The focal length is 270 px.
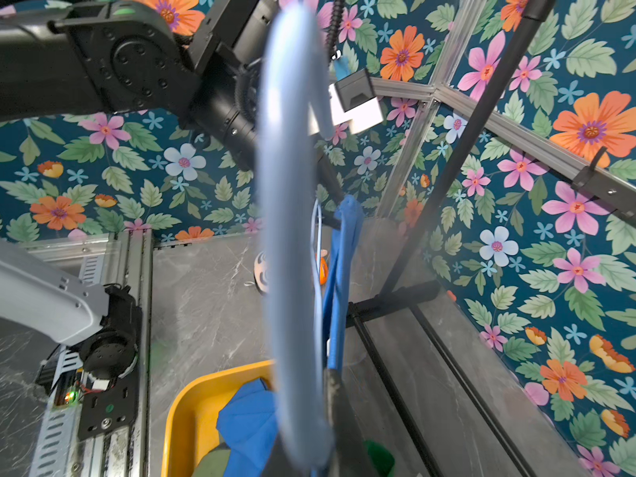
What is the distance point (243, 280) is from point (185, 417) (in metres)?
0.29

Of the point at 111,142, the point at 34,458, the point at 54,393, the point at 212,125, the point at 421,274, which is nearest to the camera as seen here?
the point at 212,125

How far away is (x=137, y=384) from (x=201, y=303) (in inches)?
6.77

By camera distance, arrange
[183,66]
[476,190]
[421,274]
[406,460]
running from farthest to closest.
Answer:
[421,274], [476,190], [183,66], [406,460]

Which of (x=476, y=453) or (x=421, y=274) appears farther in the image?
(x=421, y=274)

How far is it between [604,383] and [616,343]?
0.251 ft

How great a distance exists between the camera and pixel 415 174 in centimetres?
82.0

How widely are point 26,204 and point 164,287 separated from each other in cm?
32.1

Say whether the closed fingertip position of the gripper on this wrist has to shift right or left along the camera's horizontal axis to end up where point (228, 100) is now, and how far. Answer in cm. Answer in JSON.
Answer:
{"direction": "left", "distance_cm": 8.1}

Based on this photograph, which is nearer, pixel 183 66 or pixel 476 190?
pixel 183 66

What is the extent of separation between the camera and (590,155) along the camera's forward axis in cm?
47.0

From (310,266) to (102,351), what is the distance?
45.3cm

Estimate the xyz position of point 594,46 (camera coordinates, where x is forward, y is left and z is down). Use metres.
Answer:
(0.445, -0.454, -0.296)

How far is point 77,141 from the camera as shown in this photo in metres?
0.50

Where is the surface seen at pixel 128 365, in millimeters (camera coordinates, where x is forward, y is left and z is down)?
(442, 318, 197)

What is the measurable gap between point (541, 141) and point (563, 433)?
1.768 feet

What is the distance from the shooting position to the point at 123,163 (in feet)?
1.84

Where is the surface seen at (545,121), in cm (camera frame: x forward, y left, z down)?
(52.0, -43.4, -20.9)

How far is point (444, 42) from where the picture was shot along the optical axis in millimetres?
645

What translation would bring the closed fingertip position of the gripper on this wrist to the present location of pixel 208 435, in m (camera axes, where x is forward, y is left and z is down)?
(-0.018, 0.030, 0.005)

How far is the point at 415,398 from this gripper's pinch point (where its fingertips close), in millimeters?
526

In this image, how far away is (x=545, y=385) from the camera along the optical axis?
57.4 cm

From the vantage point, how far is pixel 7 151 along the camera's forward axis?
1.544 ft

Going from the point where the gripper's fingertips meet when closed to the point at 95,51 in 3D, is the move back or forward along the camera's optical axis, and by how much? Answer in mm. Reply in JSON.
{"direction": "forward", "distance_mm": 85}

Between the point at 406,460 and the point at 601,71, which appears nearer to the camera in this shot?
the point at 406,460

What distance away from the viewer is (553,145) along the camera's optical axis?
498 millimetres

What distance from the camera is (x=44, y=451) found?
370 mm
